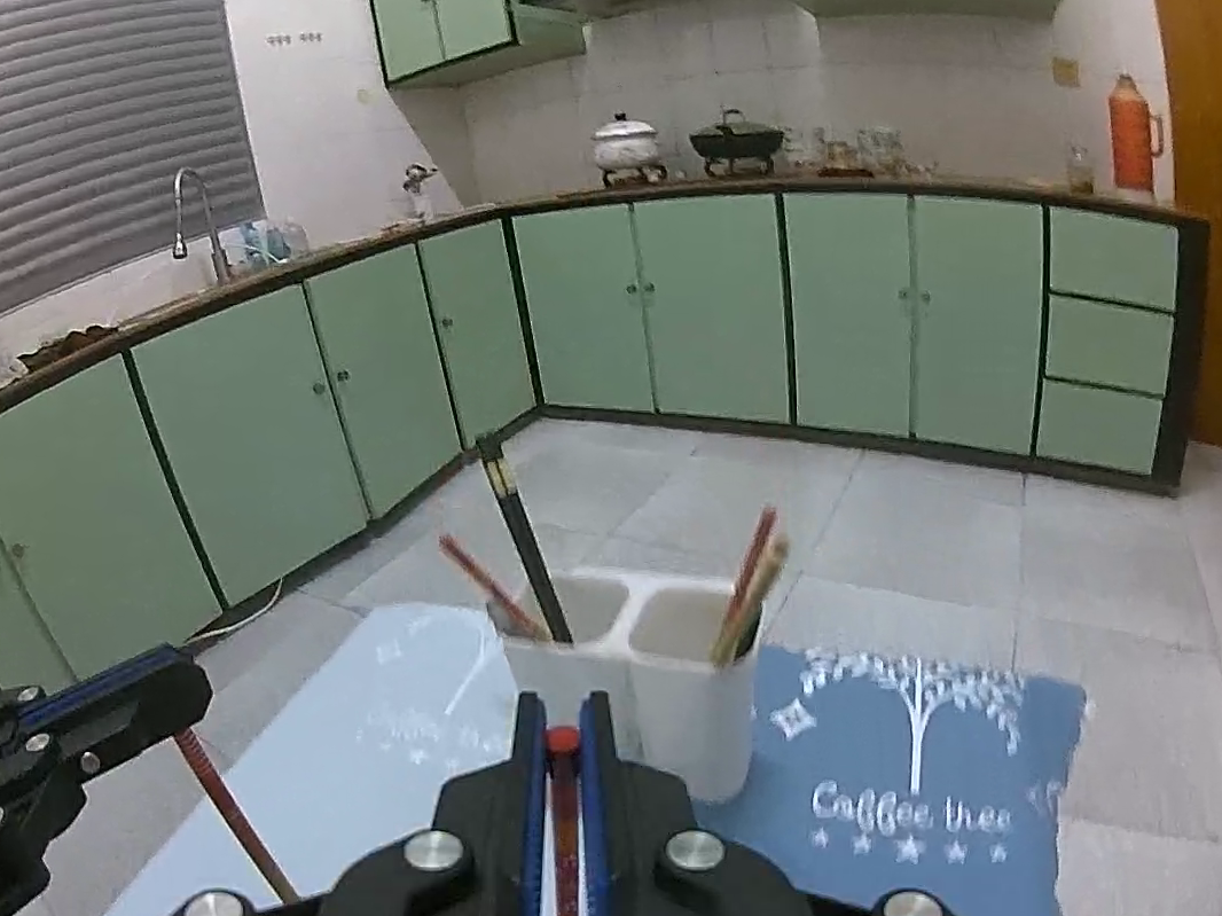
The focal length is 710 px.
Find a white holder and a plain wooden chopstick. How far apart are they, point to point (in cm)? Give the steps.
White holder: pixel (644, 634), depth ≈ 40.1 cm
Plain wooden chopstick: pixel (535, 628), depth ≈ 39.9 cm
Gap in the image plane ≈ 6.3 cm
Depth gap = 40.1 - 39.9 = 0.2 cm
Total distance = sqrt(gap in the image plane^2 + depth gap^2) = sqrt(6.3^2 + 0.2^2) = 6.3 cm
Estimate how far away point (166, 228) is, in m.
1.738
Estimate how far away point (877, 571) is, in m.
1.424
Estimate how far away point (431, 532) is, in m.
1.917
